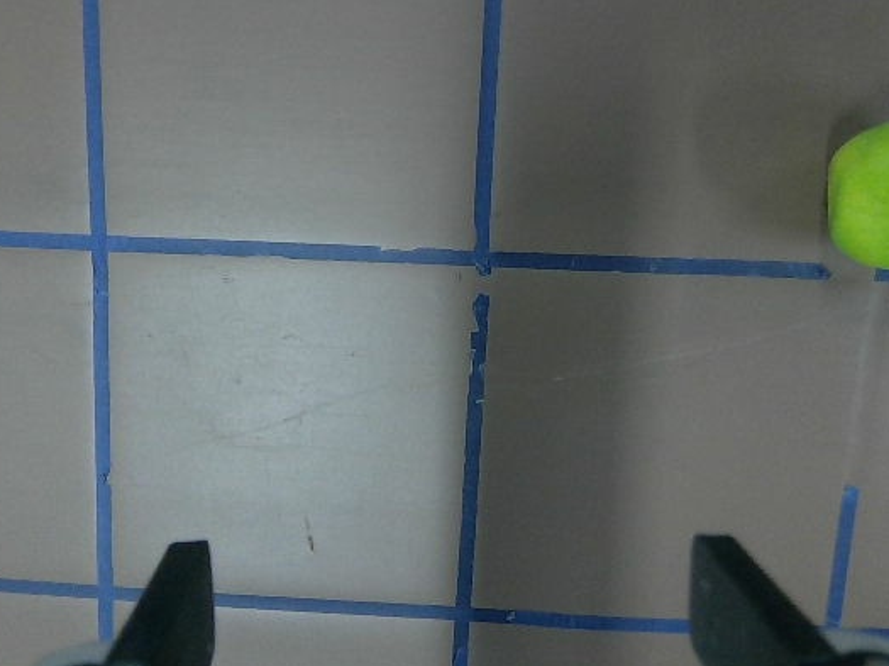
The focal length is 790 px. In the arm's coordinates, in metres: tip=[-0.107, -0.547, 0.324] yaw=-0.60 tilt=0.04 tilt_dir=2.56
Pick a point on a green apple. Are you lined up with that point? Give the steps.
Green apple: at (876, 175)
Where the gripper would land: (429, 304)
Error right in the picture ≈ 0.233 m
Error up in the picture ≈ 0.074 m
Picture right, in the arm's axes = (cos(yaw), sin(yaw)) = (cos(-0.60), sin(-0.60)) = (0.825, -0.565)
Picture up, in the arm's axes = (-sin(yaw), cos(yaw)) = (0.565, 0.825)
Move = error right × picture right + error up × picture up = 0.233 × (0.825, -0.565) + 0.074 × (0.565, 0.825) = (0.234, -0.071) m
New position = tip + move = (-0.107, -0.547) + (0.234, -0.071) = (0.127, -0.618) m
Length of the move = √(0.234² + (-0.071)²) = 0.245 m
Lined up (within 0.02 m)? 0.245 ≥ 0.02, so no
